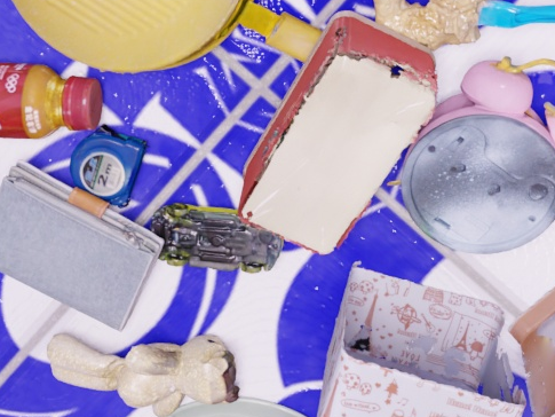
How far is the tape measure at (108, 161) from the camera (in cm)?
81.3
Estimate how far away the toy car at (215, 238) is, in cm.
81.7
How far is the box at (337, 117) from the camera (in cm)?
74.6
